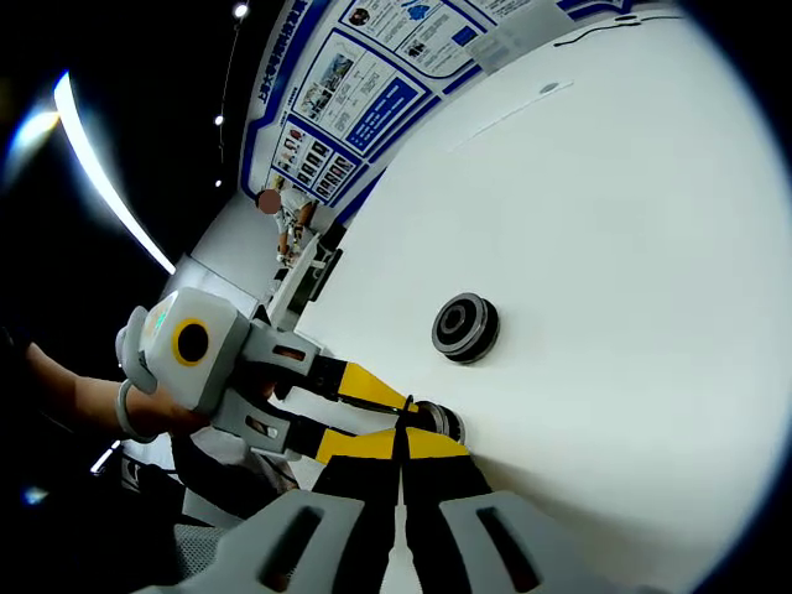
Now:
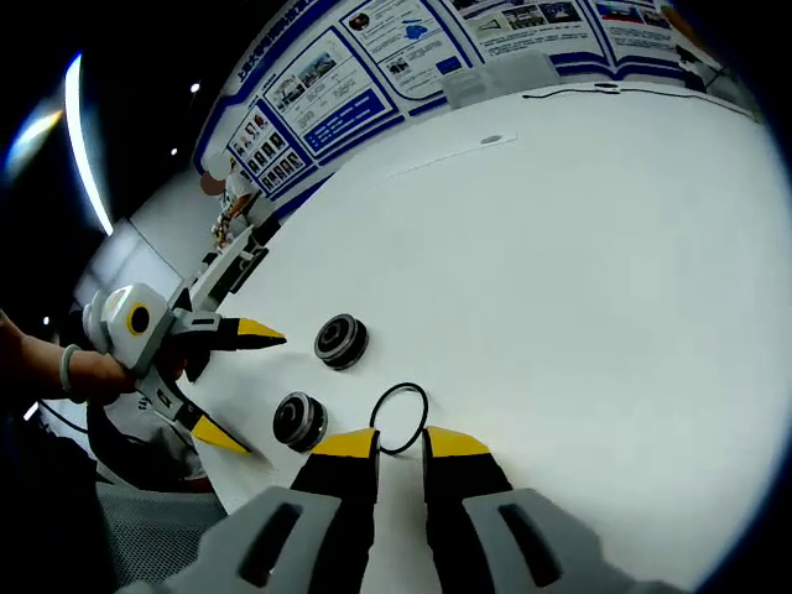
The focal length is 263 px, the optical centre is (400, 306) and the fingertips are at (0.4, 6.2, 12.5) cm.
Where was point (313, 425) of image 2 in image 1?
[451, 437]
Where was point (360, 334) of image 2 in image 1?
[491, 317]
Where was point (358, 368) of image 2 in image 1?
[491, 358]
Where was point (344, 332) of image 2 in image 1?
[471, 316]
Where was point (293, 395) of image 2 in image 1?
[422, 406]
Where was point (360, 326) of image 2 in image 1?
[489, 306]
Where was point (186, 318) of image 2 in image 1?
[262, 333]
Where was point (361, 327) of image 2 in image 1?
[491, 307]
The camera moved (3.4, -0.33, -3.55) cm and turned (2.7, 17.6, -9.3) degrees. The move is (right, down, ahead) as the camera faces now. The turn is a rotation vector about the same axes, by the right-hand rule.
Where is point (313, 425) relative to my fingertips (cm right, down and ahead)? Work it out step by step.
Same point in image 1: (451, 437)
Lens distortion: too large to triangulate
Depth by eye: about 15.4 cm
Right of the camera: about -5.8 cm
Down from the camera: about 7.9 cm
Offset = (right, down, depth) - fingertips = (-5.8, 7.9, 15.4) - (0.4, 6.2, 12.5) = (-6.2, 1.7, 2.9) cm
Would closing now pinch that exact spot? no
